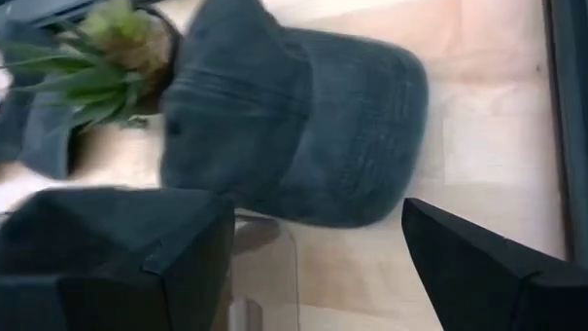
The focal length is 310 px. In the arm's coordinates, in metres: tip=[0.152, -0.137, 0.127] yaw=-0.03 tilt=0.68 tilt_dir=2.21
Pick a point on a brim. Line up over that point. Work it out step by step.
Brim: pixel (339, 190)
Going straight down, the gripper lands at: (376, 208)
Gap right in the picture: about -0.021 m
Gap up in the picture: about 0.012 m
Picture right, in the arm's axes = (cos(yaw), sin(yaw)) = (cos(-0.03), sin(-0.03)) = (1.000, -0.030)
Picture up, in the arm's axes = (-sin(yaw), cos(yaw)) = (0.030, 1.000)
Move = gap right * picture right + gap up * picture up = -0.021 * (1.000, -0.030) + 0.012 * (0.030, 1.000) = (-0.021, 0.013) m
Goal = tip + move = (0.152, -0.137) + (-0.021, 0.013) = (0.131, -0.124) m
Distance to move = sqrt((-0.021)^2 + 0.013^2) = 0.025 m
Lined up already (within 0.02 m)? 0.025 >= 0.02, so no
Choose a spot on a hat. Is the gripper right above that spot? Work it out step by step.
Hat: pixel (296, 102)
Going straight down, the gripper lands at: (376, 208)
Gap right in the picture: about -0.045 m
Gap up in the picture: about 0.072 m
Picture right, in the arm's axes = (cos(yaw), sin(yaw)) = (cos(-0.03), sin(-0.03)) = (1.000, -0.030)
Picture up, in the arm's axes = (-sin(yaw), cos(yaw)) = (0.030, 1.000)
Move = gap right * picture right + gap up * picture up = -0.045 * (1.000, -0.030) + 0.072 * (0.030, 1.000) = (-0.043, 0.073) m
Goal = tip + move = (0.152, -0.137) + (-0.043, 0.073) = (0.109, -0.064) m
Distance to move = sqrt((-0.043)^2 + 0.073^2) = 0.085 m
Lined up (within 0.02 m)? 0.085 >= 0.02, so no
